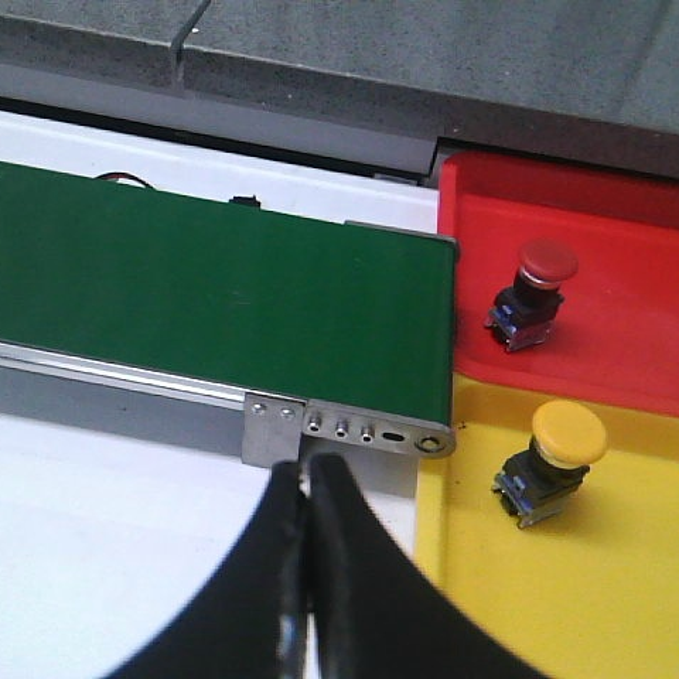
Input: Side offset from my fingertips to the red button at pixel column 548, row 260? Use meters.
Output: Probably 0.151 meters right.
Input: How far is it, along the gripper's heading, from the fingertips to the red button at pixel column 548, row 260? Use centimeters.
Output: 33.4 centimeters forward.
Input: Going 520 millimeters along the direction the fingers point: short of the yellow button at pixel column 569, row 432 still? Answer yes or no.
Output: No.
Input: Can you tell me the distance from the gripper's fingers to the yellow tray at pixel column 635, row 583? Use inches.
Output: approx 13.4 inches
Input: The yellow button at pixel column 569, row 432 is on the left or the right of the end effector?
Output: Right, no doubt.
